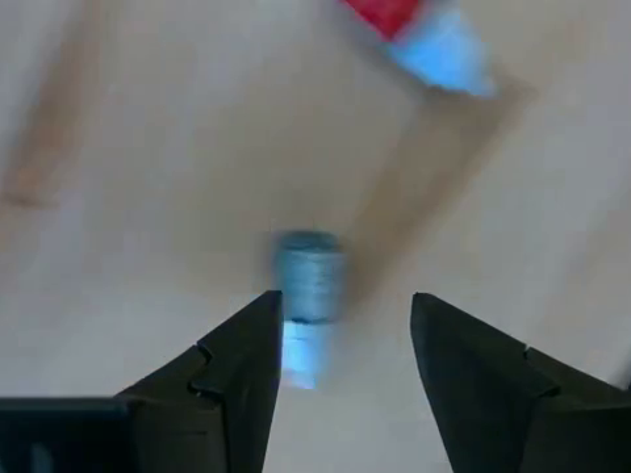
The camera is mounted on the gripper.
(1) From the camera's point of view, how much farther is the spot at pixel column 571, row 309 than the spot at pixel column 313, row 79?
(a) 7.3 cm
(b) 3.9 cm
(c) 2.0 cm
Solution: b
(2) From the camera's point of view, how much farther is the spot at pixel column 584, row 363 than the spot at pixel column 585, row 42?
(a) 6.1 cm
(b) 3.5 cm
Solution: b
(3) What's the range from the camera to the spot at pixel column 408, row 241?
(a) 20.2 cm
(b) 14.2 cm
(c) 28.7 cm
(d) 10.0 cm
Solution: b
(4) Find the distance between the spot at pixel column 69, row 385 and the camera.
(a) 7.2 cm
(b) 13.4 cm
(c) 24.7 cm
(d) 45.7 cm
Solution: b
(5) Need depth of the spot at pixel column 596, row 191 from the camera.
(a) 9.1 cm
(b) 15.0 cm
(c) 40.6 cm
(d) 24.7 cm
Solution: b
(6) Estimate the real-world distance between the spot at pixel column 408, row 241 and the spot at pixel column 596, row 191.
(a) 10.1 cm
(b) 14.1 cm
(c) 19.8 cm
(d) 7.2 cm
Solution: d
